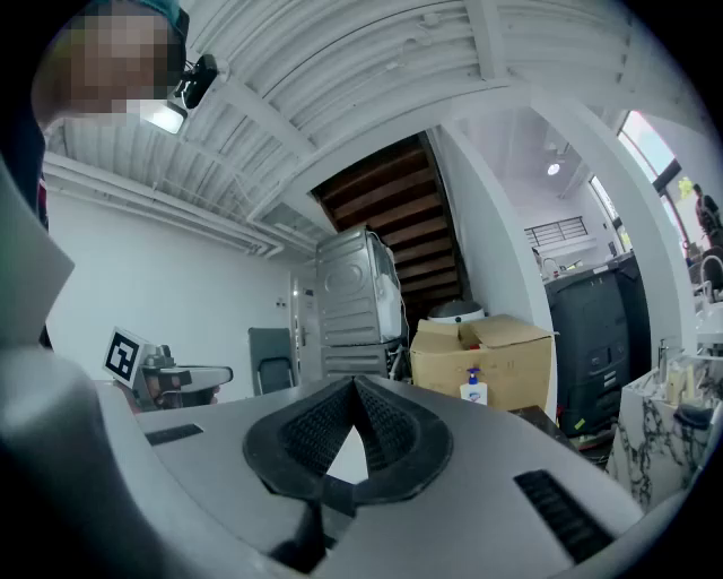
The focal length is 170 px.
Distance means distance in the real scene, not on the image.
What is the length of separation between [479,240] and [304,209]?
1.77 metres

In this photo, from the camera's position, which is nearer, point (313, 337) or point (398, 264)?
point (398, 264)

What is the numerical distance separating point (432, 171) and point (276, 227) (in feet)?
6.08

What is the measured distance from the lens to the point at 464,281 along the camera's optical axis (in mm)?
2211

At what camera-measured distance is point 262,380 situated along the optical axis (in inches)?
69.10

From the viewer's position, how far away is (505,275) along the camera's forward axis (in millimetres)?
862

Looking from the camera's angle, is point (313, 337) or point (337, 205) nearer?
point (337, 205)

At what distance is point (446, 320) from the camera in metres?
1.36

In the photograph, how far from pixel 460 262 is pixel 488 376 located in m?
1.90

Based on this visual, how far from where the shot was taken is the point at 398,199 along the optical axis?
1.69 meters

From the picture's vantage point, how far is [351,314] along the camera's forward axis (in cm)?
111.9

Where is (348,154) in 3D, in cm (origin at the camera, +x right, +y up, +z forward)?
(-10.8, 113.9, 123.1)

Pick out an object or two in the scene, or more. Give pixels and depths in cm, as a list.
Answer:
- pump bottle (473, 389): 47.1 cm

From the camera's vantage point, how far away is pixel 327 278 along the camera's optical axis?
1.26m

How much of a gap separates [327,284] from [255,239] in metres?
1.50

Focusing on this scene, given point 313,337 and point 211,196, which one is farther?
point 313,337

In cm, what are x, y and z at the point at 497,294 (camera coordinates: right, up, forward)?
(101.8, -4.5, 107.9)

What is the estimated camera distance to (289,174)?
1.31 metres
